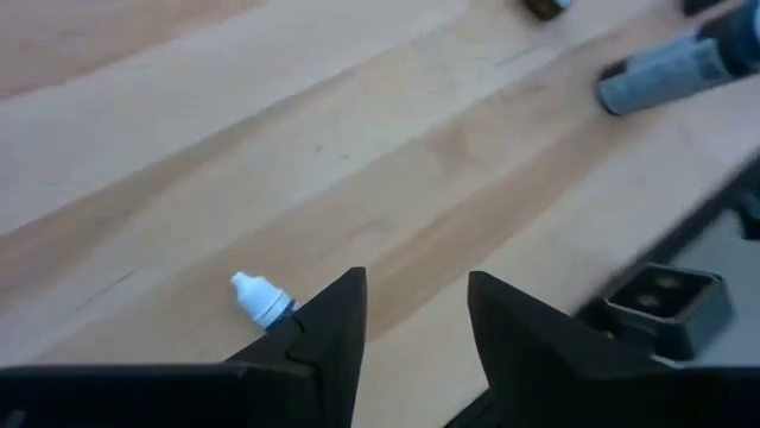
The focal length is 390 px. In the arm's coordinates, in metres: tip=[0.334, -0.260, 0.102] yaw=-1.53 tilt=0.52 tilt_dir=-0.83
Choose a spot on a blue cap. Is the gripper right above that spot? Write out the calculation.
Blue cap: at (259, 296)
Where the gripper would land: (333, 253)
Error right in the image ≈ -0.036 m
Error up in the image ≈ -0.016 m
Image right, in the arm's axes = (cos(yaw), sin(yaw)) = (cos(-1.53), sin(-1.53)) = (0.041, -0.999)
Image up, in the arm's axes = (-sin(yaw), cos(yaw)) = (0.999, 0.041)
Move = error right * image right + error up * image up = -0.036 * (0.041, -0.999) + (-0.016) * (0.999, 0.041) = (-0.017, 0.035) m
Target = tip + move = (0.334, -0.260) + (-0.017, 0.035) = (0.317, -0.225) m
Distance to move = sqrt((-0.017)^2 + 0.035^2) = 0.039 m
Lined up (within 0.02 m)? 0.039 >= 0.02, so no
